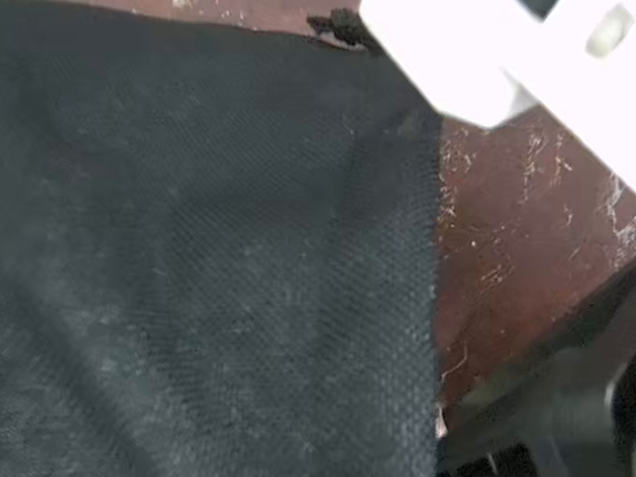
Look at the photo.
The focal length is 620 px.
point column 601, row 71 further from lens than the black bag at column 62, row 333 No.
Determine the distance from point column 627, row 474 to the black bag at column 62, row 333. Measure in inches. Roughly 4.4 in.
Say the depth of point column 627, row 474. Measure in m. Roughly 0.079 m.
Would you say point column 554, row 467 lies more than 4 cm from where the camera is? Yes.
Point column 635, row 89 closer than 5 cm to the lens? No.
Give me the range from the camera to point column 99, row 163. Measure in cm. Roughly 15.3 cm.
